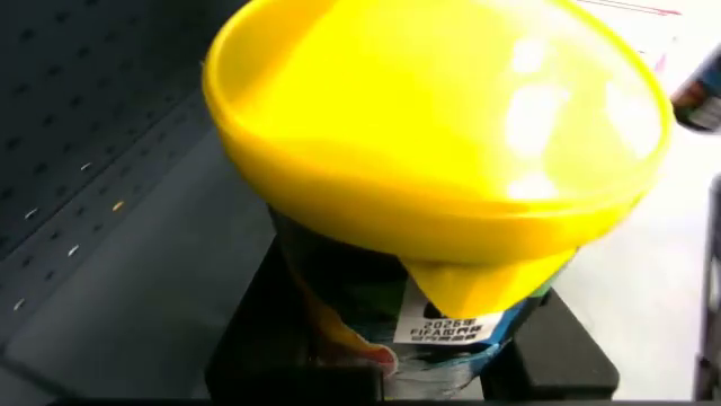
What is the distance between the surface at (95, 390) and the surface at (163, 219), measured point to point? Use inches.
6.1 in.
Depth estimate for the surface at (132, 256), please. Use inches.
13.0 in.
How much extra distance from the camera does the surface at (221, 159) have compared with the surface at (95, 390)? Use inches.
5.8 in.
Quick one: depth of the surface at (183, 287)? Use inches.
12.3 in.
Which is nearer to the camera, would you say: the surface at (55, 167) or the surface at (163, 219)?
The surface at (55, 167).
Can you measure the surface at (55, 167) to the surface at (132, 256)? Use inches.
3.7 in.
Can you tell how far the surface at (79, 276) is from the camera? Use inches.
12.6 in.
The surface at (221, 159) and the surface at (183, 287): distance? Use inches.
6.1 in.
